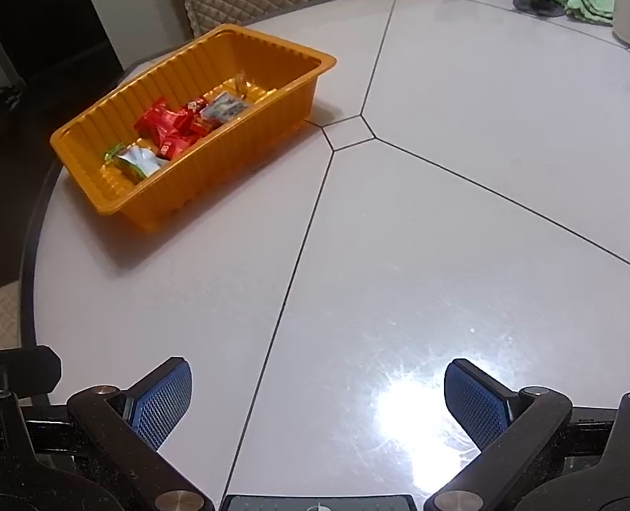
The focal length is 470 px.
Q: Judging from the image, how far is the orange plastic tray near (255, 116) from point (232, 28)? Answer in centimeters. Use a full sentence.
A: The distance from the orange plastic tray near (255, 116) to point (232, 28) is 20.5 cm.
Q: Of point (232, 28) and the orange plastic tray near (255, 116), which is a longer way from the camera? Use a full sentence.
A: Between point (232, 28) and the orange plastic tray near (255, 116), the object deeper in the scene is point (232, 28).
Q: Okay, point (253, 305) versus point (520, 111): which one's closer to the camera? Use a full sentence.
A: In the comparison between point (253, 305) and point (520, 111), the closer to the camera is point (253, 305).
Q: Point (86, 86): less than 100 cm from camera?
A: no
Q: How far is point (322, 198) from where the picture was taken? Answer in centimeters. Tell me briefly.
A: In camera coordinates, point (322, 198) has a depth of 43.0 cm.
